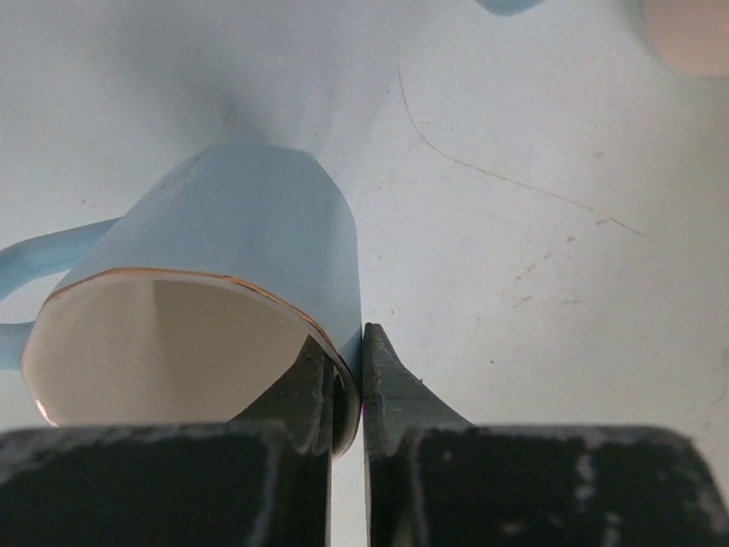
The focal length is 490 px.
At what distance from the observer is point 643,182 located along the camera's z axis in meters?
0.264

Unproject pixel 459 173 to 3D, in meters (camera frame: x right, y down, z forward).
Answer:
(0.048, -0.050, 0.247)

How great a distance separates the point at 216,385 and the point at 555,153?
199 mm

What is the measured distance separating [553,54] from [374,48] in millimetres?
87

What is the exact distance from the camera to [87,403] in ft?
0.442

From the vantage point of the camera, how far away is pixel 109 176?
22.2 centimetres

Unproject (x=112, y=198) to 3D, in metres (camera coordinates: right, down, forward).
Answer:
(-0.117, -0.035, 0.225)

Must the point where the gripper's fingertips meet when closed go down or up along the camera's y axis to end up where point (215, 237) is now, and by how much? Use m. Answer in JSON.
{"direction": "up", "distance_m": 0.027}

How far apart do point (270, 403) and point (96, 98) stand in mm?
188

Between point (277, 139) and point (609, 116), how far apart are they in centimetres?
16.8

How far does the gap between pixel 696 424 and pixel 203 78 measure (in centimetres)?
36.7

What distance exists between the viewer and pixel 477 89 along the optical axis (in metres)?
0.235

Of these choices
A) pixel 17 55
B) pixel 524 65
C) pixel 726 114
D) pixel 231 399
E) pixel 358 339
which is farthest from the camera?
pixel 726 114

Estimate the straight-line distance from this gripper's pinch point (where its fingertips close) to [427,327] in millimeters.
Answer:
128

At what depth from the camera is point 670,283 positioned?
0.944 ft

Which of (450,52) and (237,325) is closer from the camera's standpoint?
(237,325)

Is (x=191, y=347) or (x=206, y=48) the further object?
(x=206, y=48)

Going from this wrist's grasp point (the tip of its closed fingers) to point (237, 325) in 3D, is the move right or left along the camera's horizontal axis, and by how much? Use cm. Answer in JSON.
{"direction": "left", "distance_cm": 4.1}

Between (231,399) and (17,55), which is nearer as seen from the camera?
(231,399)

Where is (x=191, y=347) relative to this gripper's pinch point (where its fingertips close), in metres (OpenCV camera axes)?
(-0.055, 0.006, 0.013)

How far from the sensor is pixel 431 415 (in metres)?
0.080

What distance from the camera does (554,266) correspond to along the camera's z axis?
272 mm

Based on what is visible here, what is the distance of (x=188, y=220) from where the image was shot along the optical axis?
0.406ft

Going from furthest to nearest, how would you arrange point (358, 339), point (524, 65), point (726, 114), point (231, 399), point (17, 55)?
point (726, 114) > point (524, 65) > point (17, 55) > point (231, 399) > point (358, 339)

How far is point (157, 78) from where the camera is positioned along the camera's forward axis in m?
0.212

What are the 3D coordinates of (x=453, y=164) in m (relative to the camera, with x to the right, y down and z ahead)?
(0.045, -0.054, 0.245)

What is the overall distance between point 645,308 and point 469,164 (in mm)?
144
